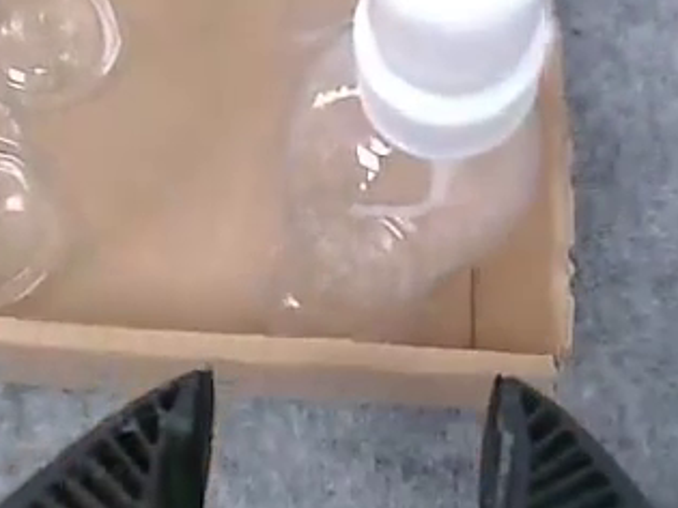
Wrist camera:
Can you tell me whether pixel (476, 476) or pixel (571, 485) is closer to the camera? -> Between pixel (476, 476) and pixel (571, 485), the one closer to the camera is pixel (571, 485).
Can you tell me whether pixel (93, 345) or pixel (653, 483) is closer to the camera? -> Between pixel (93, 345) and pixel (653, 483), the one closer to the camera is pixel (93, 345).
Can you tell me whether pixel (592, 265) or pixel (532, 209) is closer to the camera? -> Between pixel (592, 265) and pixel (532, 209), the one closer to the camera is pixel (532, 209).
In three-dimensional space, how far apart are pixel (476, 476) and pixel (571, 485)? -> The vector from pixel (476, 476) to pixel (571, 485) has a length of 11.2 centimetres.
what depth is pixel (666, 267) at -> In camera coordinates, pixel (666, 267) has a depth of 24.0 centimetres.
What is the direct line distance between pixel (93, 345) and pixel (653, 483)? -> distance from pixel (93, 345) to pixel (653, 483) is roughly 13.3 centimetres
